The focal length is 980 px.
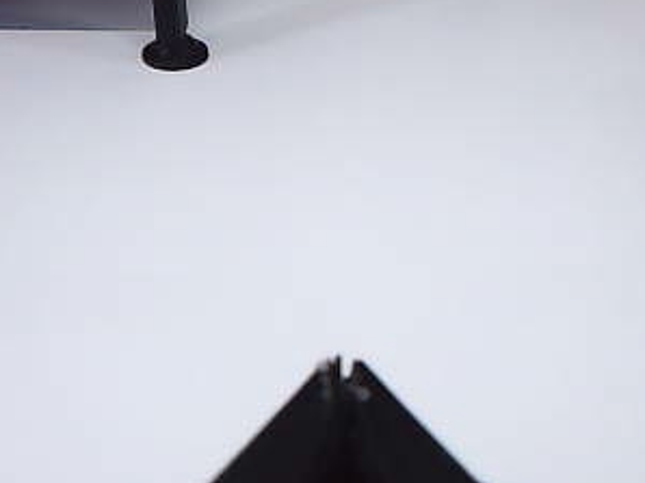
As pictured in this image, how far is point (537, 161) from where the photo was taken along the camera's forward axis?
0.361 metres

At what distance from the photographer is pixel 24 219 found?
0.330 metres

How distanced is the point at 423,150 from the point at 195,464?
0.162m

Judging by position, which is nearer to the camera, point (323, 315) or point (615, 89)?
point (323, 315)

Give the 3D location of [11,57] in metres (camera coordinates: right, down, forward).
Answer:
(-0.133, -0.079, 0.421)

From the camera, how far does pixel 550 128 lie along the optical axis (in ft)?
1.245

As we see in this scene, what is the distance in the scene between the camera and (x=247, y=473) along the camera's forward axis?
0.099 m

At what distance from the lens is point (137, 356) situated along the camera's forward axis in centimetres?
28.1

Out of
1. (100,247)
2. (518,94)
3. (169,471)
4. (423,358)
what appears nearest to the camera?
(169,471)

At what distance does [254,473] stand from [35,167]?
27.8cm

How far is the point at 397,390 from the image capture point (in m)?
0.271

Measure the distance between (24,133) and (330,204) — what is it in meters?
0.124

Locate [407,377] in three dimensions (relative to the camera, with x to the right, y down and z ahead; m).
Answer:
(0.024, 0.038, 0.276)

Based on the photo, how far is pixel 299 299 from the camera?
30.0cm

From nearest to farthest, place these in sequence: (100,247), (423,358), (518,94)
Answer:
(423,358) < (100,247) < (518,94)

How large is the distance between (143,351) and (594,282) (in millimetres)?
139

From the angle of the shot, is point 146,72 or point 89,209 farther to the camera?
point 146,72

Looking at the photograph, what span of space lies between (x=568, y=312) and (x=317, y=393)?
192mm

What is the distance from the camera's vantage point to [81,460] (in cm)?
25.3

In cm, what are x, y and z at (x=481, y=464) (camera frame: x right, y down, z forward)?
(4.0, 5.7, 25.2)

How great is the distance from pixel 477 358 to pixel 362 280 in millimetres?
46

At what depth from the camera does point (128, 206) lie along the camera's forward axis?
0.337 metres

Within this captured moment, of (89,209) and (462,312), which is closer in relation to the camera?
(462,312)
